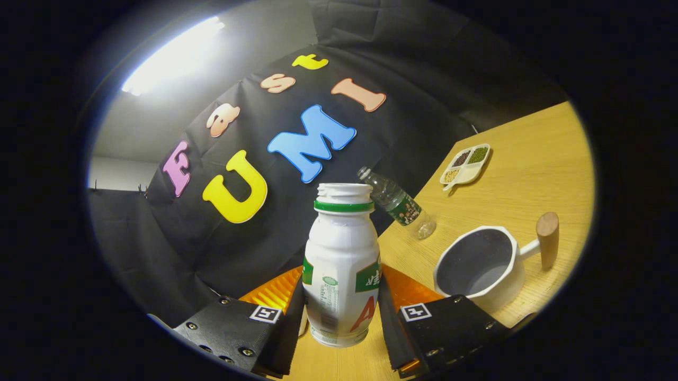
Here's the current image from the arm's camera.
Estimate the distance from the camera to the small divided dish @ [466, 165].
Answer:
36.4 centimetres
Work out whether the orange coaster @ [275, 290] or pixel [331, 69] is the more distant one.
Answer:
pixel [331, 69]
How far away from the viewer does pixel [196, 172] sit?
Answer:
68.7 centimetres
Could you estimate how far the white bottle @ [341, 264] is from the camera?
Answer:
8.5 centimetres
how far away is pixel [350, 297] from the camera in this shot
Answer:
8.6 centimetres
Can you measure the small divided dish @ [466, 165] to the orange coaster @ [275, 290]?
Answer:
48.2 centimetres
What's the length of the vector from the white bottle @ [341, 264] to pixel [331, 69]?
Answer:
119.2 centimetres
